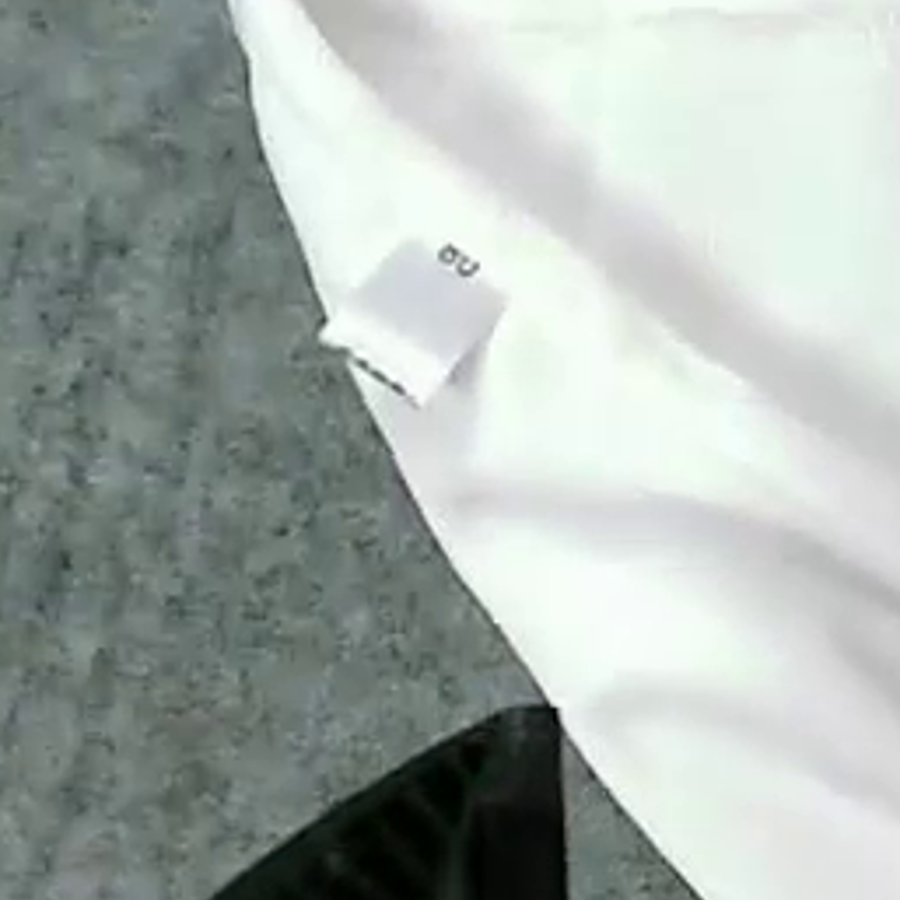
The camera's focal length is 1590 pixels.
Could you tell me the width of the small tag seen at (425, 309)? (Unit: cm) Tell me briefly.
1.8 cm
